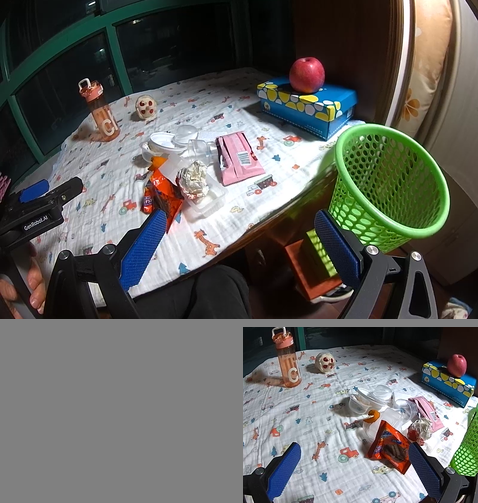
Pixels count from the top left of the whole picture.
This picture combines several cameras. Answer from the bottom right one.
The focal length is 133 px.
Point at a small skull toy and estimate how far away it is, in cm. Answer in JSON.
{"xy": [325, 361], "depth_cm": 51.0}
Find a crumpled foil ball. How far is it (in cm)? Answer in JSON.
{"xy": [421, 427], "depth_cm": 23.7}
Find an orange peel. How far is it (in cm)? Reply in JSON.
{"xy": [372, 415], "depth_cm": 30.5}
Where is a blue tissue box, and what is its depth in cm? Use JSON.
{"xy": [448, 382], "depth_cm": 38.2}
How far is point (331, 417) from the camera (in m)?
0.35
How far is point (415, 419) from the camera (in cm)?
34.6
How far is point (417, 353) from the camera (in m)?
0.75
